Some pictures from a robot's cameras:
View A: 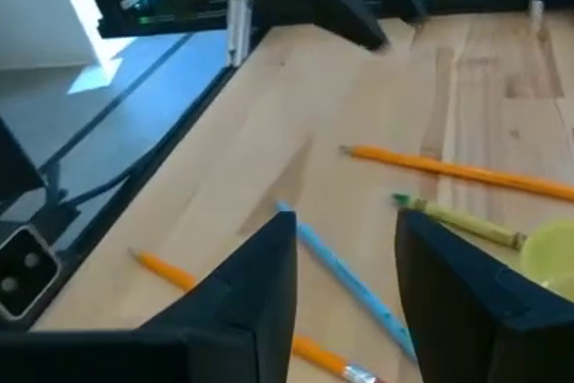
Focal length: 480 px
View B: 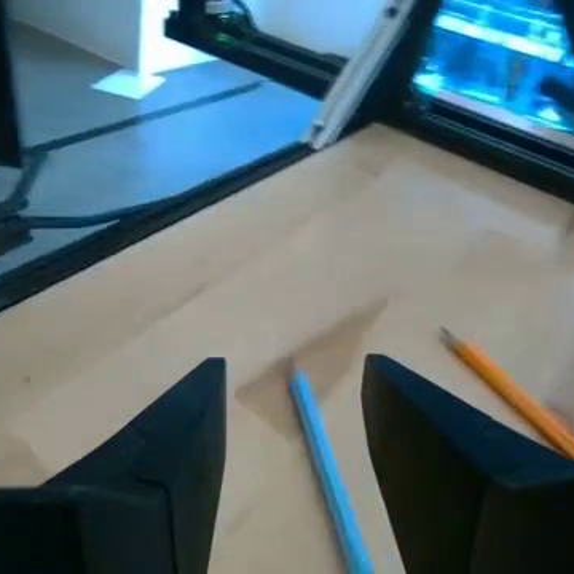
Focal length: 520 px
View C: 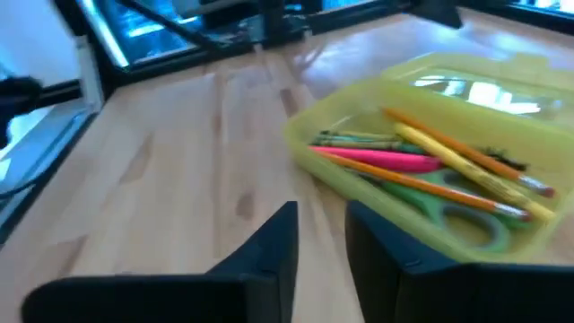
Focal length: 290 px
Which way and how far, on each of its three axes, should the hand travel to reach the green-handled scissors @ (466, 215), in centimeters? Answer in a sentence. The hand-frame displacement from the fingertips to the green-handled scissors @ (466, 215) is 11.8 centimetres to the right, 5.5 centimetres down and 9.2 centimetres forward.
